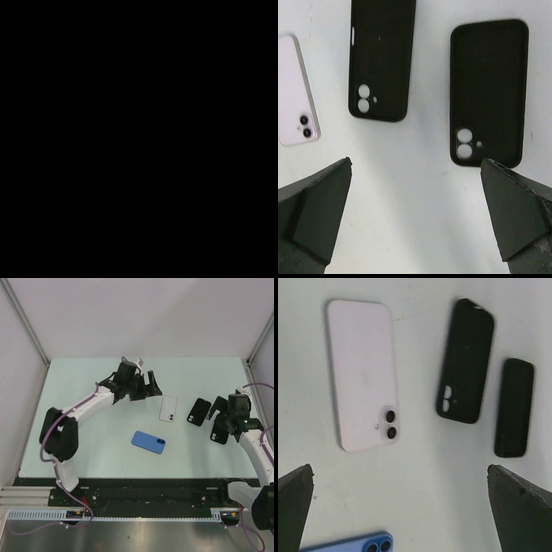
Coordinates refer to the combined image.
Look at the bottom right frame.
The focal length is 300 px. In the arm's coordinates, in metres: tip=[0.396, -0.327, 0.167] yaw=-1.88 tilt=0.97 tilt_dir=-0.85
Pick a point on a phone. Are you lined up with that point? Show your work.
Phone: pixel (362, 374)
Spot straight below the gripper: (300, 444)
Offset right in the picture ≈ 0.065 m
Offset up in the picture ≈ 0.067 m
Picture right, in the arm's axes = (cos(yaw), sin(yaw)) = (cos(-1.88), sin(-1.88)) = (-0.304, -0.953)
Picture up, in the arm's axes = (-sin(yaw), cos(yaw)) = (0.953, -0.304)
Move = offset right × picture right + offset up × picture up = 0.065 × (-0.304, -0.953) + 0.067 × (0.953, -0.304) = (0.044, -0.082) m
Goal = tip + move = (0.396, -0.327) + (0.044, -0.082) = (0.440, -0.409) m
Length of the move = √(0.044² + (-0.082)²) = 0.093 m
Lined up (within 0.02 m)? 0.093 ≥ 0.02, so no
